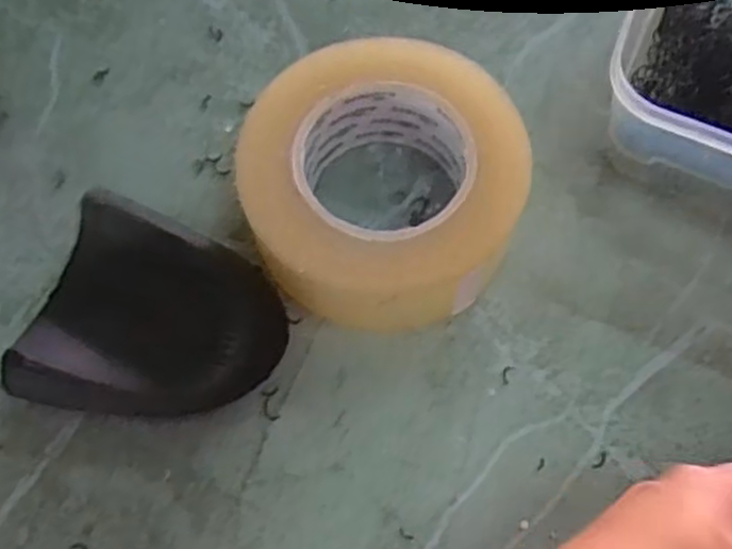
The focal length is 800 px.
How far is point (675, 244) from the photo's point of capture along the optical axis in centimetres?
39.4

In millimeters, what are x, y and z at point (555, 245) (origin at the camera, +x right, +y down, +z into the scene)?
(95, -15, 393)

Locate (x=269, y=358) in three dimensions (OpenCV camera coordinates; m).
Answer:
(-0.044, 0.038, 0.365)

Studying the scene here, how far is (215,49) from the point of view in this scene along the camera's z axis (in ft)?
1.48

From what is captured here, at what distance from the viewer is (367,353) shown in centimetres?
37.5

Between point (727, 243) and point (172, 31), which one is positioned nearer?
point (727, 243)

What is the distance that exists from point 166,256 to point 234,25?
0.16 meters

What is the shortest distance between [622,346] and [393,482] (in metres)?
0.13

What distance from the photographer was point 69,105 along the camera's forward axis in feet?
1.44

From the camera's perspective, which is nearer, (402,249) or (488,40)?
(402,249)

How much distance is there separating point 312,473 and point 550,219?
171mm

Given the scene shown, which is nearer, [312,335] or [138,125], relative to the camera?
[312,335]

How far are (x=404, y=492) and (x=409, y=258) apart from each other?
0.340 feet

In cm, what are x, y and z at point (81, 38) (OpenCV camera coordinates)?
(-16.0, -13.3, 45.6)

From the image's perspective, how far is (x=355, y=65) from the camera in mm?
382

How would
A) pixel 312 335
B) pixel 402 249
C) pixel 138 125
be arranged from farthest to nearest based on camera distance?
pixel 138 125 → pixel 312 335 → pixel 402 249

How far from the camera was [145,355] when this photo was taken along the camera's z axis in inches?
13.92

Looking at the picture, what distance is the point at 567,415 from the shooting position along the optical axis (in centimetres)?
36.2

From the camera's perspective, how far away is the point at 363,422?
1.190ft

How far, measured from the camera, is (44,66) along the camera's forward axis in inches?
17.64

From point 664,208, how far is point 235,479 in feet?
0.82

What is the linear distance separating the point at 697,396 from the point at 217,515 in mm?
223

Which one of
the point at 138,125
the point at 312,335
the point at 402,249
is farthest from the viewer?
the point at 138,125
